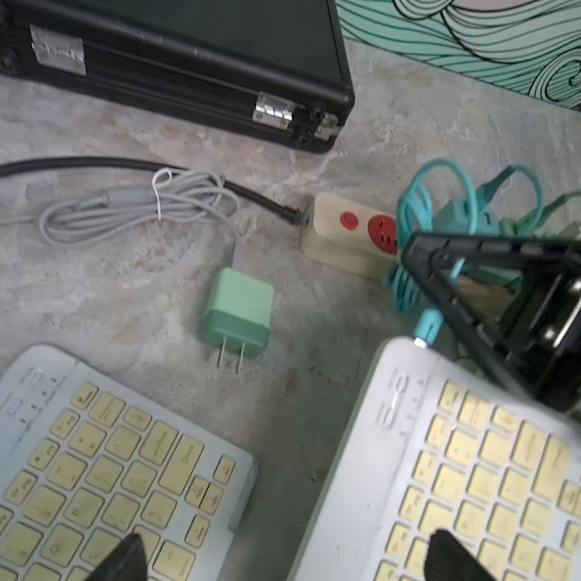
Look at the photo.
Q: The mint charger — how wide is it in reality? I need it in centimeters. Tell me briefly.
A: Maybe 4.3 cm.
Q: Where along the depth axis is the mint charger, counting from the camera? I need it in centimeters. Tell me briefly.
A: Roughly 24.2 cm.
